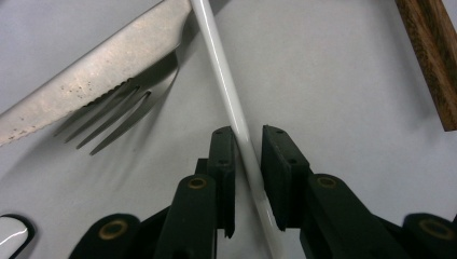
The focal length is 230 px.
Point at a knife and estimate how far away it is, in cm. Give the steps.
Pixel: (147, 40)
Edge pixels: (82, 56), (107, 92)
Span in pixels = sqrt((107 - 82)^2 + (92 - 56)^2) = 44 px
Real span: about 1.9 cm
Distance from the camera = focal length * real span / span in pixels = 230 * 1.9 / 44 = 9.9 cm
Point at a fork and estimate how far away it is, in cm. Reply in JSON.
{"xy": [144, 89], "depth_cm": 11.0}
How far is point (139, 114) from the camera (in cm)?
11.1
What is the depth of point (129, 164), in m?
0.109
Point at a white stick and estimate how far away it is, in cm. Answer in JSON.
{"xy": [252, 164], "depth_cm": 9.1}
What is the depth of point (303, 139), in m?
0.114
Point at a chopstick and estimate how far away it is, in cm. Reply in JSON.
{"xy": [427, 23], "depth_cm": 10.9}
